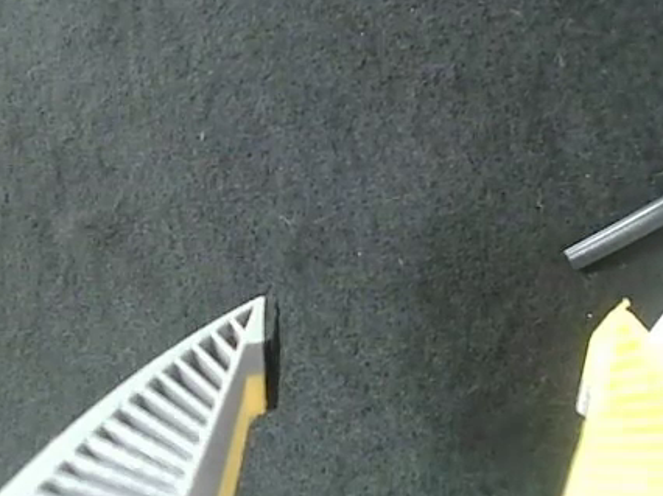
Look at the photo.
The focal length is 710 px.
(1) How distant is point (192,492) from the black cloth table at (294,80) (m)? No need to be exact. Return JSON.
Solution: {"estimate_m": 0.12}
(2) the depth at point (98,67) (m)? No need to be exact. Return JSON.
Solution: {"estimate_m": 0.20}
(3) How far off is the black cloth table at (294,80) from whoever took this picture (m)? No need to be exact. Return JSON.
Solution: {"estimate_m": 0.18}
